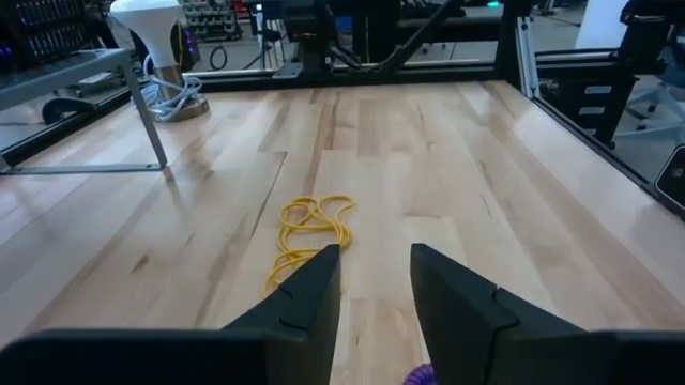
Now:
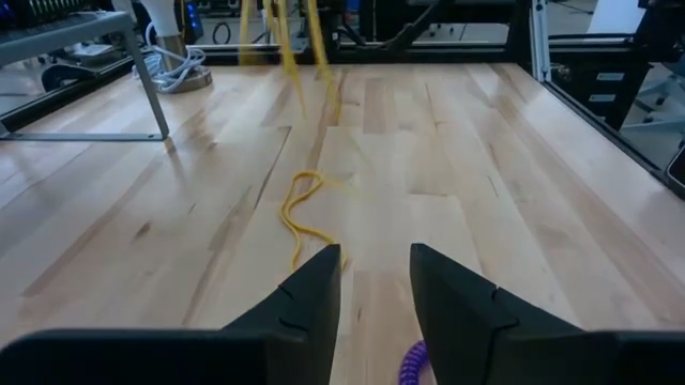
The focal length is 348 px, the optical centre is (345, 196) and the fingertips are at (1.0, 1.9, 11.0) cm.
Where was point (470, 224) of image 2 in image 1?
[465, 245]
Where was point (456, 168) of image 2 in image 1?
[450, 188]
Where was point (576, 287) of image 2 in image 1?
[571, 306]
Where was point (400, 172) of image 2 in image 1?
[395, 195]
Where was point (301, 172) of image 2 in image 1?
[297, 198]
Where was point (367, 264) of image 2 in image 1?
[365, 291]
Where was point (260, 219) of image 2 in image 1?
[258, 247]
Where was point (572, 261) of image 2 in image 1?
[566, 280]
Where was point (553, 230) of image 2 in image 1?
[547, 249]
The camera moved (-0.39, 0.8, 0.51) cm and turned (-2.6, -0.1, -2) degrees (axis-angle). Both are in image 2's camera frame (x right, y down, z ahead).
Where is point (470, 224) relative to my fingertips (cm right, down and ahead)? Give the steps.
Match in image 1: (465, 245)
Lens distortion: small
With the camera's turn undone = (465, 245) rotated by (2.6, 0.1, 2) degrees = (464, 233)
Disparity in y = 233 − 224 = 9 px, too small to triangulate
Depth ≈ 27.3 cm
Right of the camera = (x − centre x) × depth ÷ focal length = (470 − 345) × 27.3 ÷ 348 = 9.8 cm
Down from the camera = (y − centre y) × depth ÷ focal length = (224 − 196) × 27.3 ÷ 348 = 2.2 cm
From the fingertips = (right, down, depth) − fingertips = (9.8, 2.2, 27.3) − (1.0, 1.9, 11.0) = (8.8, 0.3, 16.3) cm
If I closed now, would that point be between the fingertips? no
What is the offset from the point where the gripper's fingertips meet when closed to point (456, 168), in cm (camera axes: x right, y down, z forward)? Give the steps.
Match in image 1: (450, 188)
Lens distortion: small
With the camera's turn undone = (450, 188) rotated by (2.6, 0.1, 2) degrees = (451, 176)
Disparity in y = 176 − 168 = 8 px, too small to triangulate
Depth ≈ 34.1 cm
Right of the camera = (x − centre x) × depth ÷ focal length = (456 − 345) × 34.1 ÷ 348 = 10.9 cm
Down from the camera = (y − centre y) × depth ÷ focal length = (168 − 196) × 34.1 ÷ 348 = -2.7 cm
From the fingertips = (right, down, depth) − fingertips = (10.9, -2.7, 34.1) − (1.0, 1.9, 11.0) = (9.9, -4.6, 23.1) cm
If I closed now, would that point be between the fingertips? no
